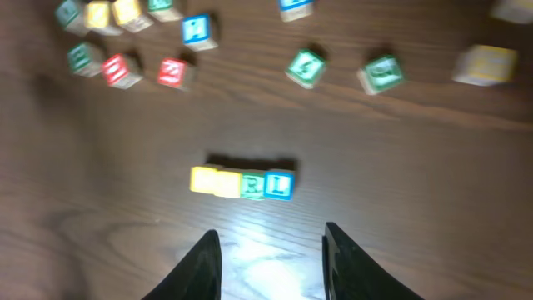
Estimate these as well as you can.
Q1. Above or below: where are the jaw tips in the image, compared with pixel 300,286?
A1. Above

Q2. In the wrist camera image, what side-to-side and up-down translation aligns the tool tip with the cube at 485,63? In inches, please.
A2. right by 8.5 and up by 1.5

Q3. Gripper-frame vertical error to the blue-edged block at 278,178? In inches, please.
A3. down by 3.4

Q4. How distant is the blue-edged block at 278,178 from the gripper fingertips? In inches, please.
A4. 8.4

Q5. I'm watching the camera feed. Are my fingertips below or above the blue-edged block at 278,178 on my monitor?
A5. Below

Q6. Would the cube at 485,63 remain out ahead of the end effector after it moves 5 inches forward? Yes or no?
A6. Yes

